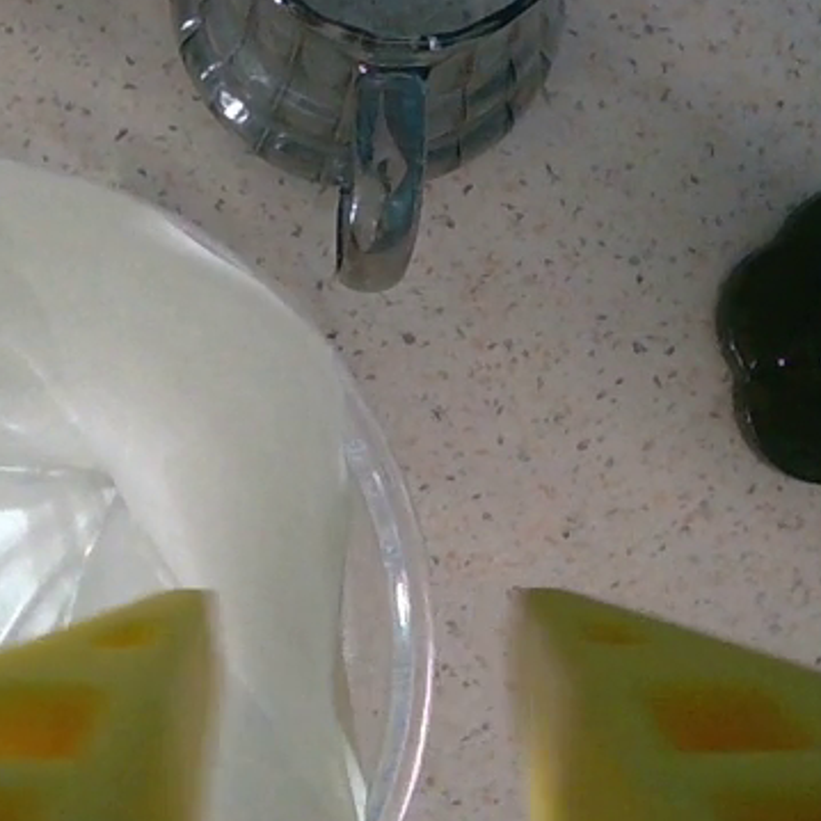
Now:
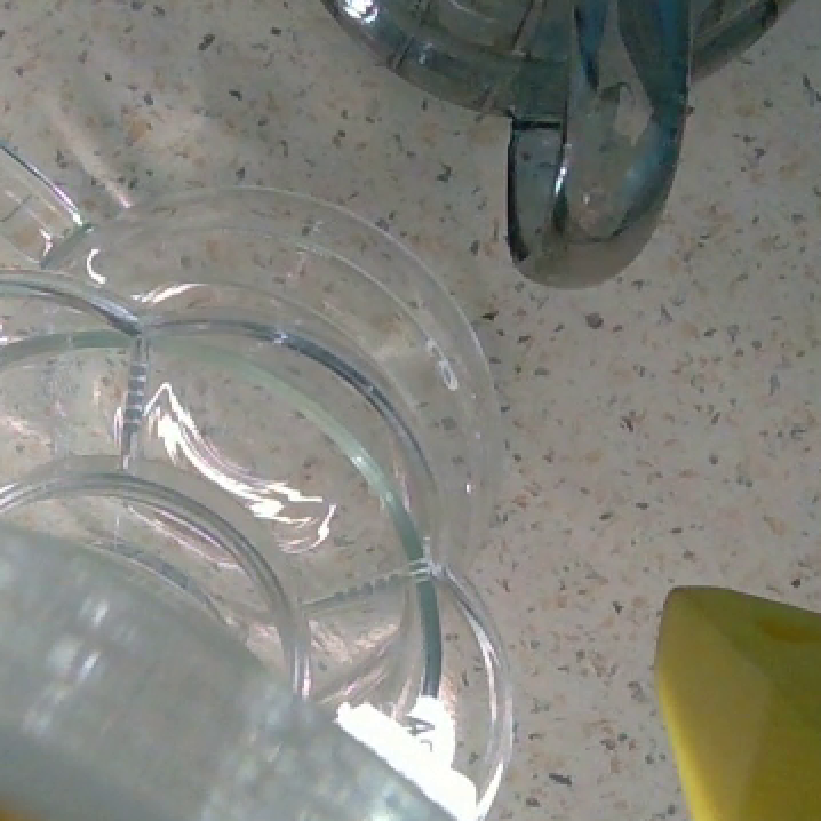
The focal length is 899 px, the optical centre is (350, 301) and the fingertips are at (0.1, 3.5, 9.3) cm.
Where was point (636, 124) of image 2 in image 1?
[396, 179]
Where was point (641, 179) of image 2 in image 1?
[400, 209]
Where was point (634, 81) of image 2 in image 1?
[393, 150]
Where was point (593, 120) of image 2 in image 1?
[370, 174]
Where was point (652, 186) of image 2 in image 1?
[407, 216]
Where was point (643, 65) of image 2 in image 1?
[398, 140]
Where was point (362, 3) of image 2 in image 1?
[236, 108]
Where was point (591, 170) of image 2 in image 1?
[370, 204]
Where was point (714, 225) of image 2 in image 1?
[490, 267]
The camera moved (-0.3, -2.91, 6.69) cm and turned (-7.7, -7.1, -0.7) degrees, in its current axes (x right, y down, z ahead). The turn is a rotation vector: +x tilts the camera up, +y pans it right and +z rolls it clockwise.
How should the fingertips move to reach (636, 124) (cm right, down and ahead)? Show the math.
Same point in image 1: (396, 179)
Lens distortion: small
With the camera's turn undone = (396, 179) rotated by (7.7, 7.1, 0.7) degrees = (514, 51)
Disparity in x = 514 - 636 = -122 px
Pixels from centre = 514 - 350 = 164 px
Depth = (focal length * move right - pixels from centre * move ahead) / disparity = (899 * (-0.3) - 164 * 6.69) / (-122) = (-269.7 - 1097.16) / (-122) = -1366.86 / (-122) = 11.2 cm
Right of the camera = (x - centre x) * depth / focal length = (636 - 350) * 11.2 / 899 = 3.6 cm
Down from the camera = (y - centre y) * depth / focal length = (124 - 301) * 11.2 / 899 = -2.2 cm
Offset = (right, down, depth) - fingertips = (3.6, -2.2, 11.2) - (0.1, 3.5, 9.3) = (3.5, -5.7, 1.9) cm
Between the fingers? no
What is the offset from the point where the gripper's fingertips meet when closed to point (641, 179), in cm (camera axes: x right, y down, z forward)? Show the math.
Same point in image 1: (400, 209)
Lens distortion: small
With the camera's turn undone = (400, 209) rotated by (7.7, 7.1, 0.7) degrees = (518, 83)
Disparity in x = 518 - 641 = -123 px
Pixels from centre = 518 - 350 = 168 px
Depth = (focal length * move right - pixels from centre * move ahead) / disparity = (899 * (-0.3) - 168 * 6.69) / (-123) = (-269.7 - 1123.92) / (-123) = -1393.62 / (-123) = 11.3 cm
Right of the camera = (x - centre x) * depth / focal length = (641 - 350) * 11.3 / 899 = 3.7 cm
Down from the camera = (y - centre y) * depth / focal length = (179 - 301) * 11.3 / 899 = -1.5 cm
Offset = (right, down, depth) - fingertips = (3.7, -1.5, 11.3) - (0.1, 3.5, 9.3) = (3.6, -5.0, 2.0) cm
Between the fingers? no
